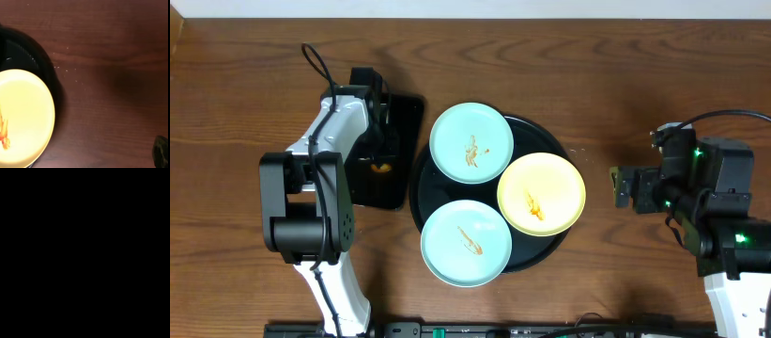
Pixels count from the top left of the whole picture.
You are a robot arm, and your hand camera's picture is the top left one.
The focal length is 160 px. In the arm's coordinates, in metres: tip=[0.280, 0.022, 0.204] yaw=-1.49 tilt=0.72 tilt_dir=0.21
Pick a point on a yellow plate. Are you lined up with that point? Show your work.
Yellow plate: at (10, 118)
Spot straight below the gripper: (84, 141)
Offset right in the image ≈ -0.138 m
Offset up in the image ≈ 0.039 m
Image right, in the arm's axes = (cos(yaw), sin(yaw)) = (cos(-1.49), sin(-1.49)) = (0.081, -0.997)
Image up, in the arm's axes = (-sin(yaw), cos(yaw)) = (0.997, 0.081)
Move = offset right × image right + offset up × image up = -0.138 × (0.081, -0.997) + 0.039 × (0.997, 0.081) = (0.028, 0.141) m
Goal = tip + move = (0.280, 0.022) + (0.028, 0.141) = (0.308, 0.163) m
Distance to move = √(0.028² + 0.141²) = 0.144 m
Lined up (within 0.02 m)? 0.144 ≥ 0.02, so no
